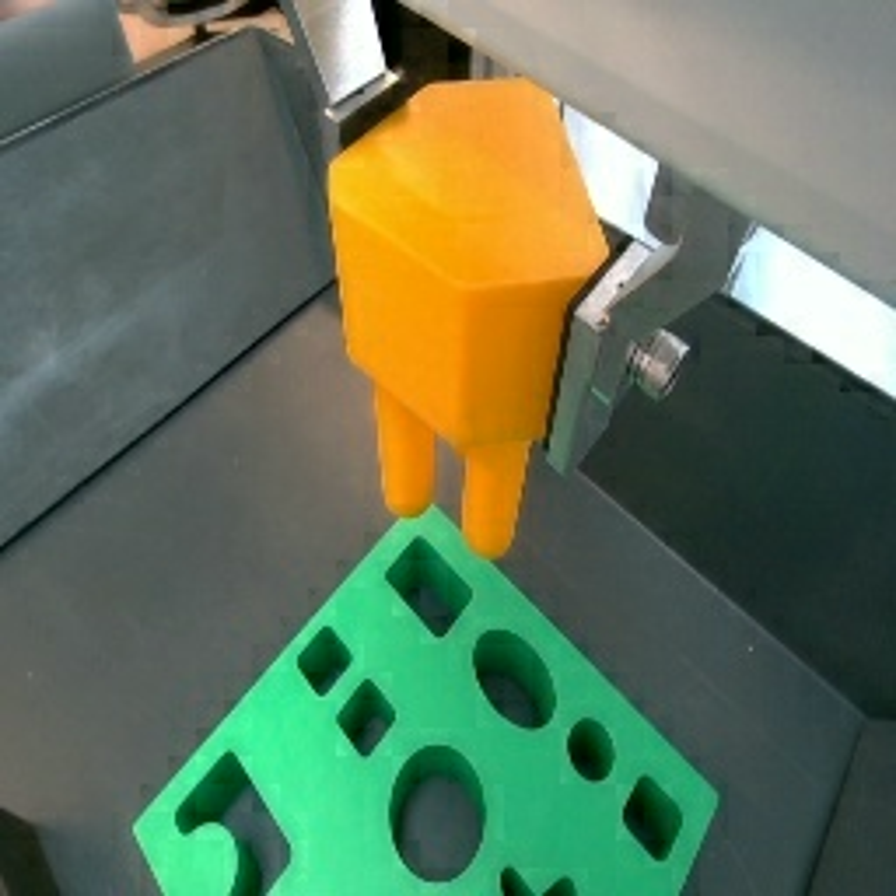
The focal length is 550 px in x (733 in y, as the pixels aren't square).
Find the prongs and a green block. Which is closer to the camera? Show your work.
Prongs: at (488, 484), depth ≈ 16.2 cm
Green block: at (274, 719), depth ≈ 32.1 cm
Compare the depths: 16.2 < 32.1
Answer: prongs
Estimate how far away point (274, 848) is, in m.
0.327
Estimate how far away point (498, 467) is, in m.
0.157
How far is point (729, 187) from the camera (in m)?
0.067
